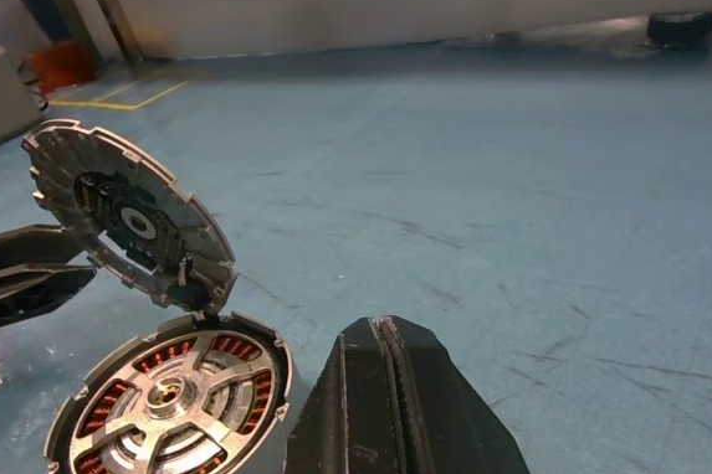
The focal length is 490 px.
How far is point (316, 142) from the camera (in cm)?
43.8
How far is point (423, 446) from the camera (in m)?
0.06
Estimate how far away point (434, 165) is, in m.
0.34
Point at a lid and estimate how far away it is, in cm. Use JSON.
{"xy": [107, 191], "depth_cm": 18.6}
